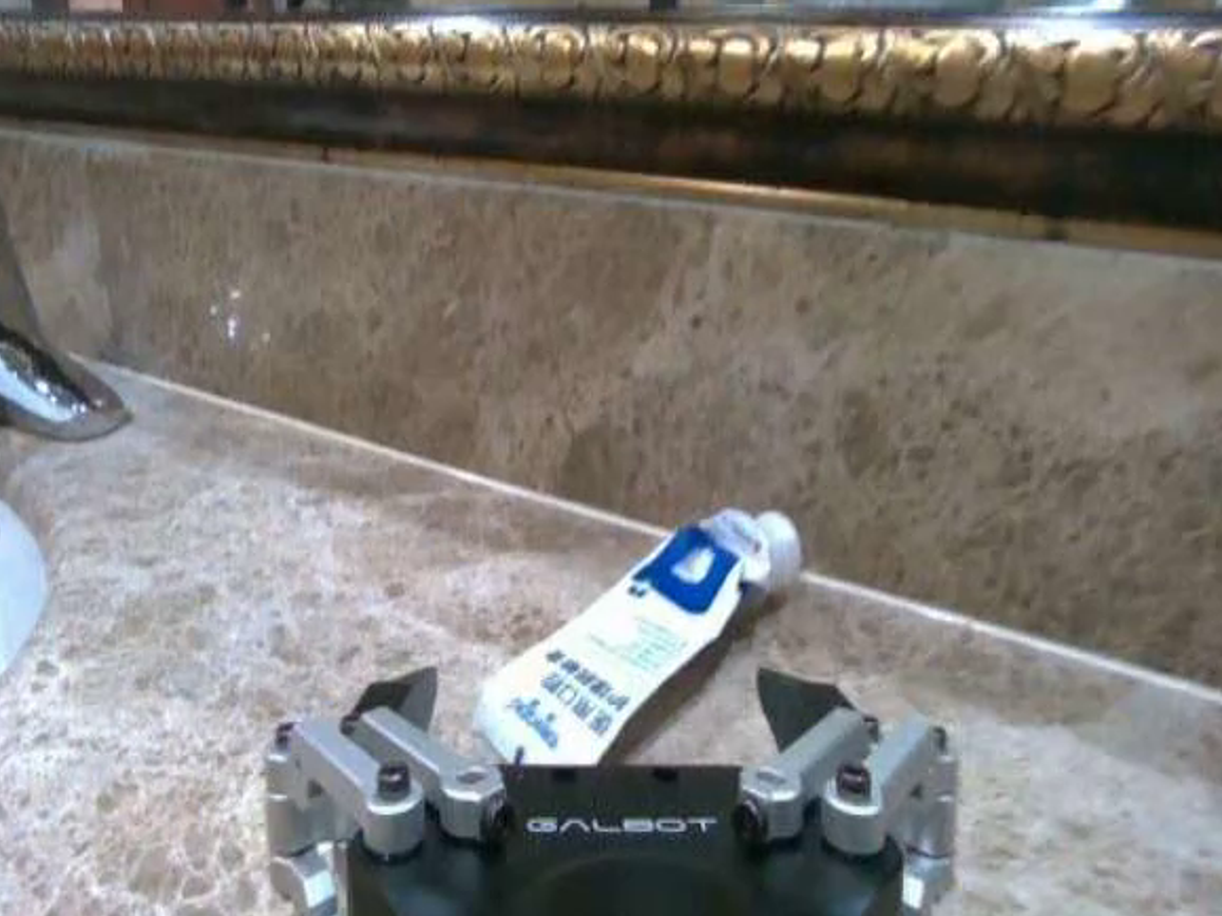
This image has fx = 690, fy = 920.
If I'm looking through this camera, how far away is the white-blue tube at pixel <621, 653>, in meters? ~0.248 m
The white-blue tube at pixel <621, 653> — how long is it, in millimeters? ~150 mm
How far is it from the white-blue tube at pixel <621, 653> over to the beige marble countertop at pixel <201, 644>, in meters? ~0.170 m
